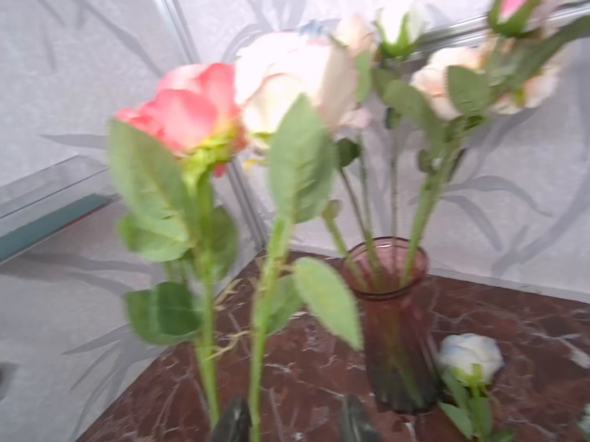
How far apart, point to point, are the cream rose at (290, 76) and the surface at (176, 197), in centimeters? ~10.3 centimeters
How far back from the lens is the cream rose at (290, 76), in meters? ~0.163 meters
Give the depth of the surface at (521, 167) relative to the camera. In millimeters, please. ~478 millimeters
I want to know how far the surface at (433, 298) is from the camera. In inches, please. ~22.4 inches
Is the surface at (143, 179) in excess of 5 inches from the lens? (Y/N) Y
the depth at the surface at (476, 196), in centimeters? ~53.7 centimeters
